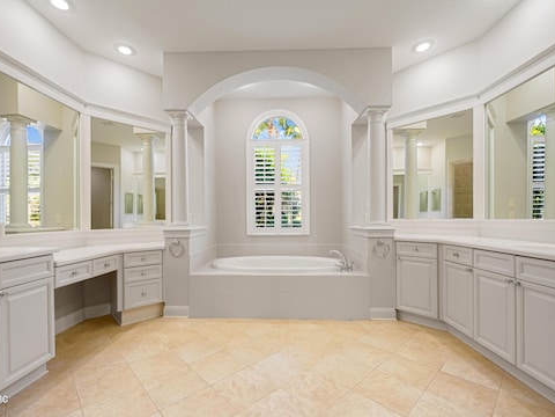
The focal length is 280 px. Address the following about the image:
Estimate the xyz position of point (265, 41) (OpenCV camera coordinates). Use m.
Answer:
(-0.13, -1.71, 2.88)

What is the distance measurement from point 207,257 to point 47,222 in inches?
72.0

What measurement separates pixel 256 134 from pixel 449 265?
315cm

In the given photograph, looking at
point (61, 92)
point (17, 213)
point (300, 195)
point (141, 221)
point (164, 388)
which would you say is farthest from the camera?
point (300, 195)

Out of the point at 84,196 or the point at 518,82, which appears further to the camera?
the point at 84,196

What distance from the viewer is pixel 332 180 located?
4411mm

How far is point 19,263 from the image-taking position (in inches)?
67.4

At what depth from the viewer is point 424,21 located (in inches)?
105

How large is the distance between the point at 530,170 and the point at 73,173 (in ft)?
14.5

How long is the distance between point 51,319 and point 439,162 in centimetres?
398

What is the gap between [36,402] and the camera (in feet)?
5.42

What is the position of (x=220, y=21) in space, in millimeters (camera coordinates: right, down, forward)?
(-534, -1724, 2580)

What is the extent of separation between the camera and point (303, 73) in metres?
3.11

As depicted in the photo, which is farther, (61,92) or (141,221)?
(141,221)

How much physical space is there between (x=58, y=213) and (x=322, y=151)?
137 inches

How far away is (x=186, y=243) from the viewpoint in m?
3.04

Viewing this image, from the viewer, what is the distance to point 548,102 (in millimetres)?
2335

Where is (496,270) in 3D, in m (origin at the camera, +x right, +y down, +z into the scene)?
(1.59, 0.45, 2.08)

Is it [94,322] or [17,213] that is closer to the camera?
[17,213]

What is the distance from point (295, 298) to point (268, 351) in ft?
2.55

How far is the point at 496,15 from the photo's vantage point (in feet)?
8.71

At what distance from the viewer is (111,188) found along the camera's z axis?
3267 mm

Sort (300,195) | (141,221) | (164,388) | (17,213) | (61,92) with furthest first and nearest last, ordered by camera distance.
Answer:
1. (300,195)
2. (141,221)
3. (61,92)
4. (17,213)
5. (164,388)
